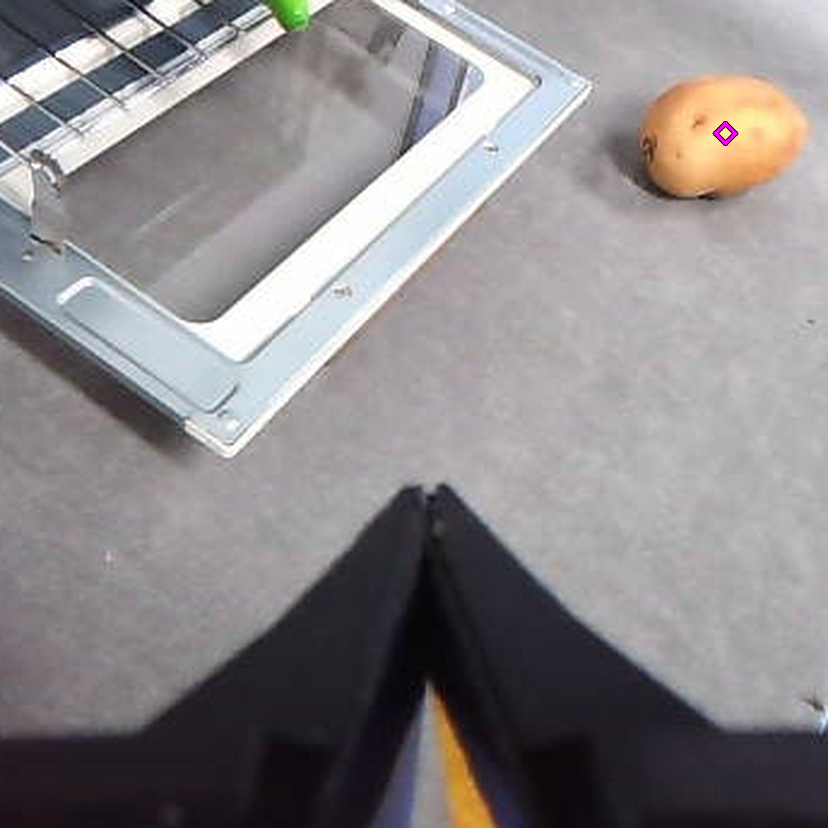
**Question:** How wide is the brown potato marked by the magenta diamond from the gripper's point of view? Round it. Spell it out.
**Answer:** Six centimetres.

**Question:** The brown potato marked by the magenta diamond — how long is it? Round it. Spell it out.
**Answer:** Nine centimetres.

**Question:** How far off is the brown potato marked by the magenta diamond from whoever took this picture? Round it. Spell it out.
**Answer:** Fifty-six centimetres.

